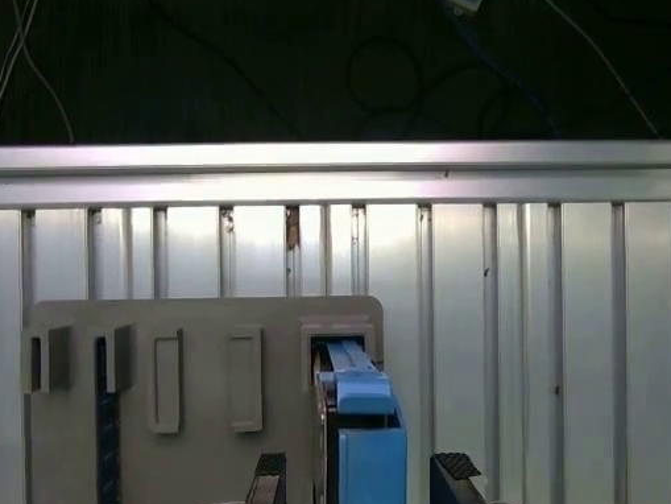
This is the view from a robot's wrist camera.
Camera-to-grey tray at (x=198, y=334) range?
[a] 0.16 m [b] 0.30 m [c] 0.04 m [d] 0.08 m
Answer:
[b] 0.30 m
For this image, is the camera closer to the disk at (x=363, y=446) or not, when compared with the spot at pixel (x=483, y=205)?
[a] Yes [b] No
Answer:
[a] Yes
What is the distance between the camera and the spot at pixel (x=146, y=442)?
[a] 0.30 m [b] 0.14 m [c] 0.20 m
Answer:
[a] 0.30 m
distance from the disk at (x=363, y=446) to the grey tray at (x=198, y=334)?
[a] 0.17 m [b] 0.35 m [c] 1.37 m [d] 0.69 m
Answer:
[a] 0.17 m
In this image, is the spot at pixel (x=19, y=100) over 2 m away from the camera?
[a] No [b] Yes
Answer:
[a] No
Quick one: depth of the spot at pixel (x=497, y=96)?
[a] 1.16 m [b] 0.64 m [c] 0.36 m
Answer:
[a] 1.16 m
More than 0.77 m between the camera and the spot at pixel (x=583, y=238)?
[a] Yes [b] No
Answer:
[b] No
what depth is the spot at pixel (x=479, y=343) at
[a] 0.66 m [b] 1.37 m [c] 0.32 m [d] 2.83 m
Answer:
[c] 0.32 m
